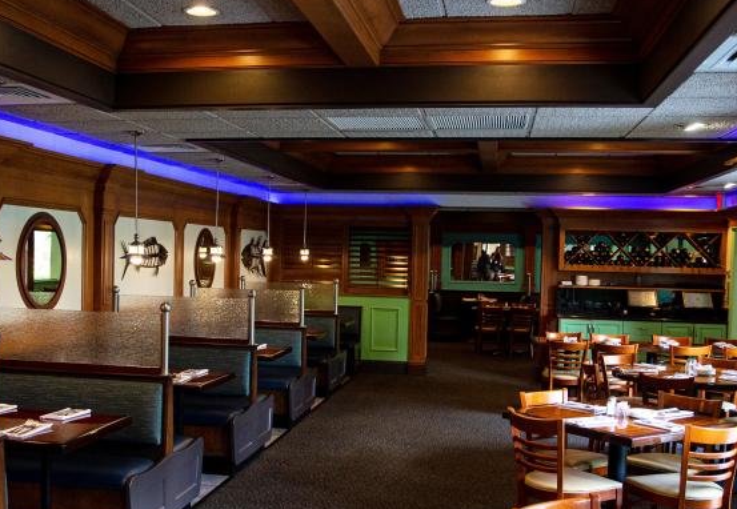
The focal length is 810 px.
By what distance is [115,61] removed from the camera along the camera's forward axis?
520cm

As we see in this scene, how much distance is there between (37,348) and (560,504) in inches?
142

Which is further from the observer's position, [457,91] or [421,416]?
[421,416]

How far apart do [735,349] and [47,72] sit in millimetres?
7681

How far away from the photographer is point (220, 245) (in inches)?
450

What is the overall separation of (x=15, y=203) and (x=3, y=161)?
457mm

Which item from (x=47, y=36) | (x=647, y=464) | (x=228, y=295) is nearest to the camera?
(x=47, y=36)

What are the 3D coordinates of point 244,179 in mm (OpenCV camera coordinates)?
(-1639, -987, 10611)

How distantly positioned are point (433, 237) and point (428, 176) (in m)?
7.07

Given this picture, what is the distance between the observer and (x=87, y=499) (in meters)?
4.81

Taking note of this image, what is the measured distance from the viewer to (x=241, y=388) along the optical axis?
7.02 m

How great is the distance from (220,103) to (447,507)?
10.9ft

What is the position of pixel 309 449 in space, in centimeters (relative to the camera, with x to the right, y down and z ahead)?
(-56, 184, 758)

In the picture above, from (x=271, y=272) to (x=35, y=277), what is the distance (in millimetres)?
6806

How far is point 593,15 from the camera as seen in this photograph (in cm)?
470

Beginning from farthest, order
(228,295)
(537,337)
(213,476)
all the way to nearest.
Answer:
(537,337) > (228,295) > (213,476)

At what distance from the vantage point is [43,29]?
14.2ft

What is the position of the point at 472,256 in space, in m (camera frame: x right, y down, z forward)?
(2.34, 0.06, 18.95)

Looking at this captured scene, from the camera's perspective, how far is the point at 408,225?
13.1m

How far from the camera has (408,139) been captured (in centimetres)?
751

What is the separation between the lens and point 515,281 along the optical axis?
1876 centimetres

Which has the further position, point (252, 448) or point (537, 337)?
point (537, 337)

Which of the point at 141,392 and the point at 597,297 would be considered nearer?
the point at 141,392
